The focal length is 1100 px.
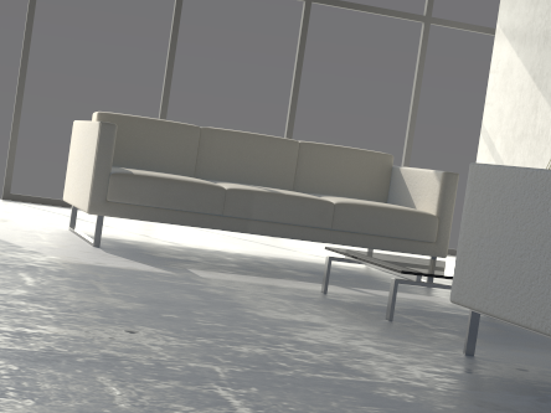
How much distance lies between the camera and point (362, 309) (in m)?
4.28

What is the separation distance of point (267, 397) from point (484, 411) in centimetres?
56

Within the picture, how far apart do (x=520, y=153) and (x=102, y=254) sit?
125 inches

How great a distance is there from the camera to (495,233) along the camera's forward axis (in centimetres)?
328

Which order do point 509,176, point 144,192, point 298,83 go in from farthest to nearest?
1. point 298,83
2. point 144,192
3. point 509,176

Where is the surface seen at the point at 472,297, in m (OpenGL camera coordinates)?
(0.58, -0.27, -3.36)

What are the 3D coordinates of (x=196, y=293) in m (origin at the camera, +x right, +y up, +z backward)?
(-0.29, -0.32, -4.00)

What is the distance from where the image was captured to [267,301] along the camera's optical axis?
406 cm

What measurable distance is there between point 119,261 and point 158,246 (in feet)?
3.27

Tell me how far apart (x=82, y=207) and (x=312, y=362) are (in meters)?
2.56

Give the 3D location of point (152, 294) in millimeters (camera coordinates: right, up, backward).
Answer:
(-426, -304, -3778)

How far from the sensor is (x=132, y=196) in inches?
203

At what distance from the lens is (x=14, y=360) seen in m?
2.36

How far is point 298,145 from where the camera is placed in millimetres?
6064

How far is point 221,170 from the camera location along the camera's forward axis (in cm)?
592

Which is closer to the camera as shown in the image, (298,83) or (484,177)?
(484,177)

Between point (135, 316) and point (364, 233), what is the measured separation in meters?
2.51

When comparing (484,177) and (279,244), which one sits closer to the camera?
(484,177)

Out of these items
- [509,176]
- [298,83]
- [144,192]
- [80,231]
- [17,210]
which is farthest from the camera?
[298,83]

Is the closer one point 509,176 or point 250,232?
point 509,176

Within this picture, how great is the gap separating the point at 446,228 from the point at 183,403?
368 centimetres

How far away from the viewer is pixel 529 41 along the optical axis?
705cm

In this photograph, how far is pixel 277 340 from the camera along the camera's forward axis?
10.5 feet
